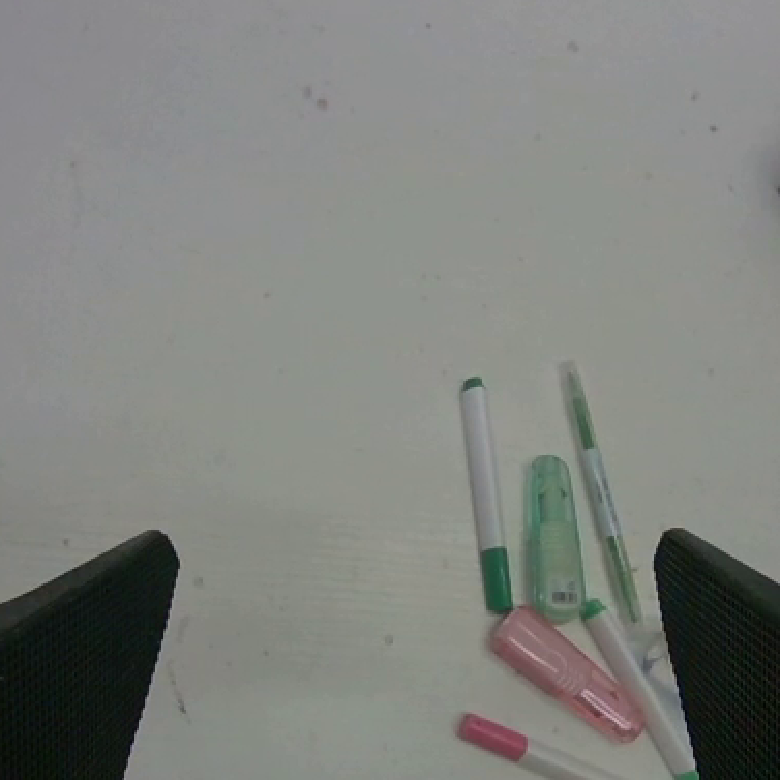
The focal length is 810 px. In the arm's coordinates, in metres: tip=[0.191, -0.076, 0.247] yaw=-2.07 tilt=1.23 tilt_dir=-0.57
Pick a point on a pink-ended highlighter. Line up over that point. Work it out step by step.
Pink-ended highlighter: at (530, 644)
Where the gripper would land: (319, 704)
Error right in the picture ≈ 0.097 m
Error up in the picture ≈ 0.029 m
Picture right, in the arm's axes = (cos(yaw), sin(yaw)) = (cos(-2.07), sin(-2.07)) = (-0.479, -0.878)
Picture up, in the arm's axes = (-sin(yaw), cos(yaw)) = (0.878, -0.479)
Move = error right × picture right + error up × picture up = 0.097 × (-0.479, -0.878) + 0.029 × (0.878, -0.479) = (-0.021, -0.099) m
Target = tip + move = (0.191, -0.076) + (-0.021, -0.099) = (0.170, -0.175) m
Distance to move = √((-0.021)² + (-0.099)²) = 0.101 m
Lined up before the move (within 0.02 m)? 0.101 ≥ 0.02, so no
